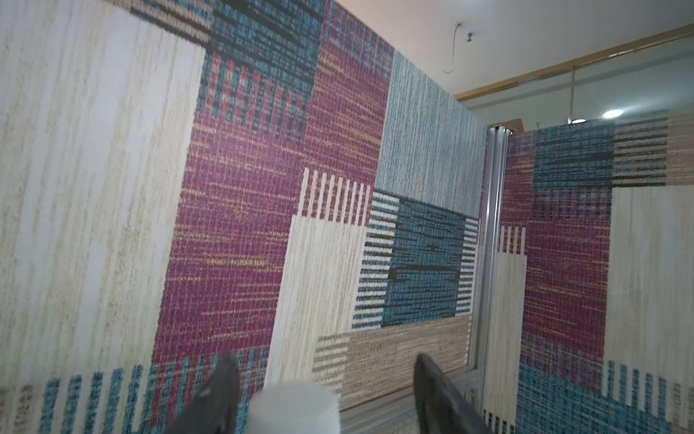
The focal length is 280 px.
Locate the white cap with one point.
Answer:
[292, 420]

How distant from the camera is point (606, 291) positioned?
22.63 inches

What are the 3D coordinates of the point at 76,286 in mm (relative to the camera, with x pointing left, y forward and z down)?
(229, 224, 55)

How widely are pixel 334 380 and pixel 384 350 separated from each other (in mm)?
111

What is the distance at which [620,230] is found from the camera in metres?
0.567

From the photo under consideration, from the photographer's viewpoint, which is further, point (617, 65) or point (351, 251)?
point (617, 65)

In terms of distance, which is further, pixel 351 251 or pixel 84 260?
pixel 351 251

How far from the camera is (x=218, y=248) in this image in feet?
0.983

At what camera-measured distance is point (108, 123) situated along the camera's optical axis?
0.226 m

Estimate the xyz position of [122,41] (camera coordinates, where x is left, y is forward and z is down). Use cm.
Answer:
(19.7, 22.7, -14.4)

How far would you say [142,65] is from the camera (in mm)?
237

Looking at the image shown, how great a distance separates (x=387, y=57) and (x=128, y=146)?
0.379 m

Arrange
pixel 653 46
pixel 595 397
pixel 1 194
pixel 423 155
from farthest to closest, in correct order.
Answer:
pixel 653 46
pixel 595 397
pixel 423 155
pixel 1 194

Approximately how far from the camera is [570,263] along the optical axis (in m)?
0.618

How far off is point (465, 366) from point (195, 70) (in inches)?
30.53

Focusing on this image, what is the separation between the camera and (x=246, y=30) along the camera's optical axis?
0.970 feet

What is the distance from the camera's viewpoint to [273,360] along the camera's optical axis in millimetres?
363

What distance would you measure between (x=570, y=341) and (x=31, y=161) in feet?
2.755
